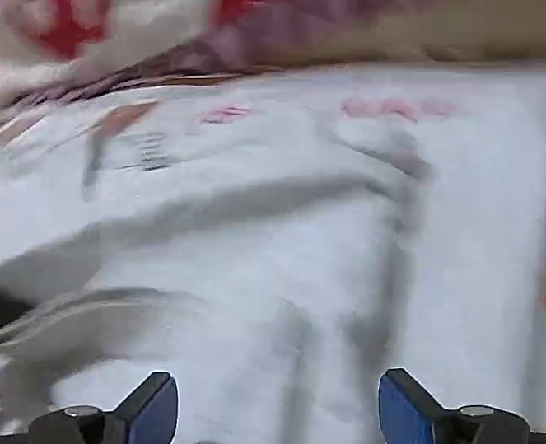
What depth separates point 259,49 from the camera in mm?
567

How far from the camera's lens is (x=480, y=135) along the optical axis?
1.029ft

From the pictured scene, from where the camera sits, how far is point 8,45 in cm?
71.6

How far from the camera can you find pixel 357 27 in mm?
492

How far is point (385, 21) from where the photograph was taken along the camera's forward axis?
47.2cm

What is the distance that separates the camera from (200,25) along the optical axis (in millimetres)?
591

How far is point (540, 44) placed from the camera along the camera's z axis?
401 mm

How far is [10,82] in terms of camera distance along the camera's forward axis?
0.669 metres

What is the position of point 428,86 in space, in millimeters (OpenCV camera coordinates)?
(97, -85, 374)
